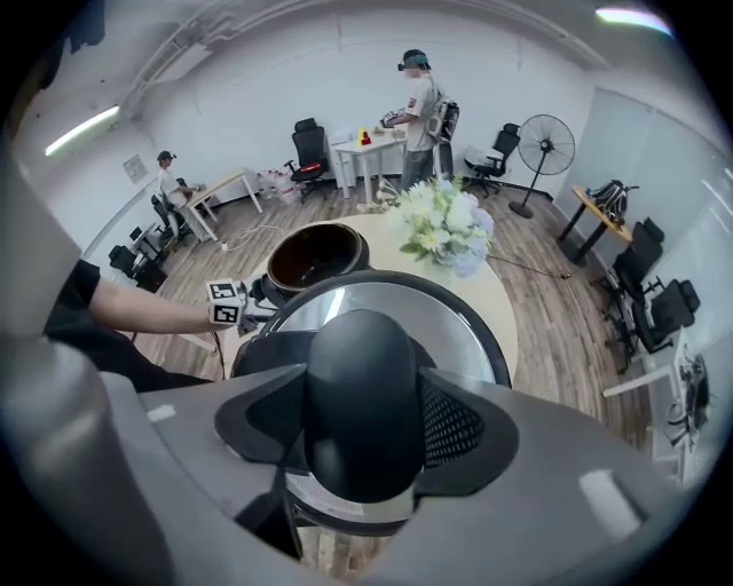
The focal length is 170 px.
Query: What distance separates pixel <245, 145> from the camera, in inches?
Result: About 86.7 in
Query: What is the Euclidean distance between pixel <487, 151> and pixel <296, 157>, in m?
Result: About 3.012 m
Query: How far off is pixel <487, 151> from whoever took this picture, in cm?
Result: About 176.5 cm
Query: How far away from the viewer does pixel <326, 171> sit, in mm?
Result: About 2327 mm
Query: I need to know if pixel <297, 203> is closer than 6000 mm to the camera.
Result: Yes
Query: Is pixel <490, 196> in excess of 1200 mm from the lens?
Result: Yes
